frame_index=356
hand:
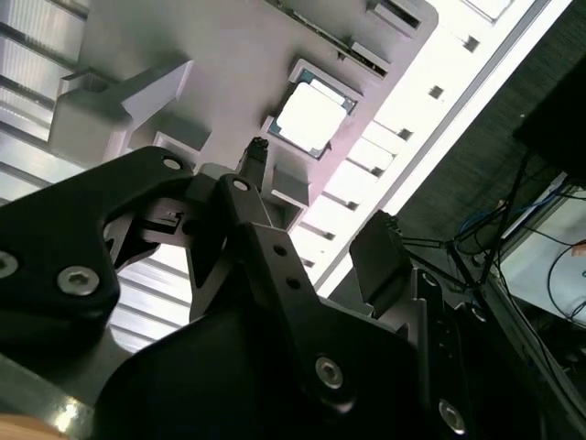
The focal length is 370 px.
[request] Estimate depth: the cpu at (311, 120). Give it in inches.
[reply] 10.9 inches
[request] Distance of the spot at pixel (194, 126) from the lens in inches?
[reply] 11.7 inches
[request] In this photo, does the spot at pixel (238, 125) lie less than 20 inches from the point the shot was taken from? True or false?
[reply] true
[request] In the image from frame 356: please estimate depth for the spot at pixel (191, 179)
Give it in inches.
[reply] 4.2 inches
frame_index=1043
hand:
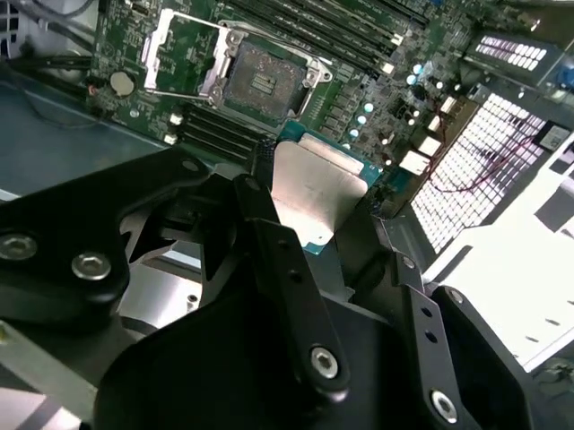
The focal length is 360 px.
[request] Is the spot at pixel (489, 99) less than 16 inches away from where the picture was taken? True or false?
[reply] true
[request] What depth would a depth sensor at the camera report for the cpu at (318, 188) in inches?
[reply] 5.8 inches
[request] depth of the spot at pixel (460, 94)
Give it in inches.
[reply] 12.0 inches
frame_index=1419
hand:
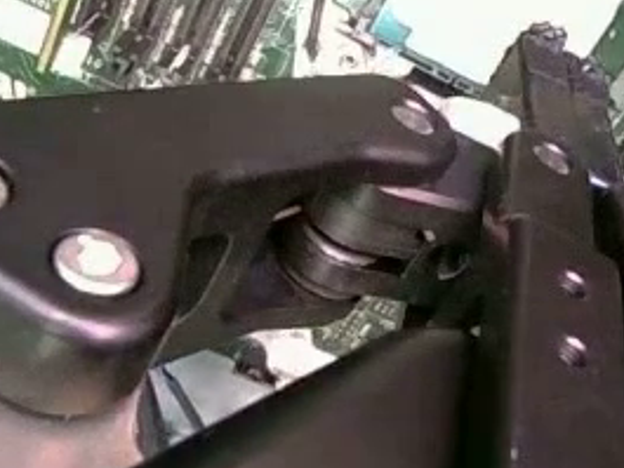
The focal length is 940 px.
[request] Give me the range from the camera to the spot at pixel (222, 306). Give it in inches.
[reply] 4.1 inches
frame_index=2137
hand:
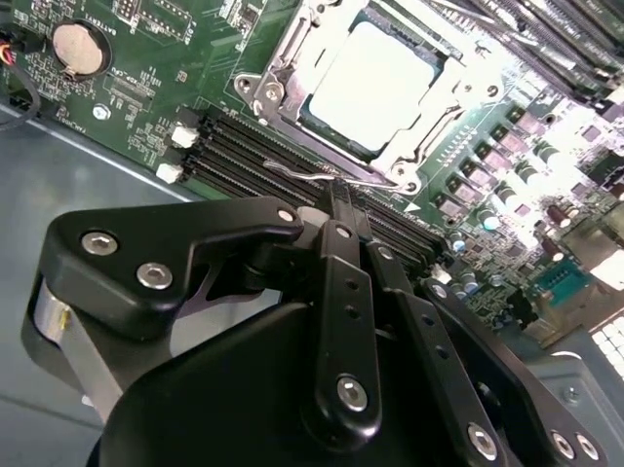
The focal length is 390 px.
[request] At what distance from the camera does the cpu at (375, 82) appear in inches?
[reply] 6.4 inches
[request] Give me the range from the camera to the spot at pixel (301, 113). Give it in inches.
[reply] 6.8 inches
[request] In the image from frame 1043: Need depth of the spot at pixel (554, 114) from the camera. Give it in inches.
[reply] 8.1 inches
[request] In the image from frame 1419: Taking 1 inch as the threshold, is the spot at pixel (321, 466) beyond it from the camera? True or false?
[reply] true
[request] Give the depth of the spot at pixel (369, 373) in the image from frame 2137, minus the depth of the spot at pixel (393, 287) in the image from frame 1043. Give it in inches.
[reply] -1.4 inches
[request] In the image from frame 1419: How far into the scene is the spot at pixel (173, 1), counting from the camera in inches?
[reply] 8.4 inches
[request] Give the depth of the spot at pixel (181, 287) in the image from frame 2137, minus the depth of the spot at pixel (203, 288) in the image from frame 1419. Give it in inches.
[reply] -1.1 inches
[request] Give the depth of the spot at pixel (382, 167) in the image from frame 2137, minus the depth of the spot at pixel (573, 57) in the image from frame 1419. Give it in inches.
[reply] 1.1 inches
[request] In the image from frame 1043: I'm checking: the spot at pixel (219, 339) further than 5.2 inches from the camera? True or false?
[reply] false
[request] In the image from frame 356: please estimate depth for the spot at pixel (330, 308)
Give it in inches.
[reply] 3.1 inches
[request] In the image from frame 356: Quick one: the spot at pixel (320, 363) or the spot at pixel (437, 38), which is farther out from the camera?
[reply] the spot at pixel (437, 38)
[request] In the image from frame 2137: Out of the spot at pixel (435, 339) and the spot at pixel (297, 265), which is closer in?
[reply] the spot at pixel (435, 339)
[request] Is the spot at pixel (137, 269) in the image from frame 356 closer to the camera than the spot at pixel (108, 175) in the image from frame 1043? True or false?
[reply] false
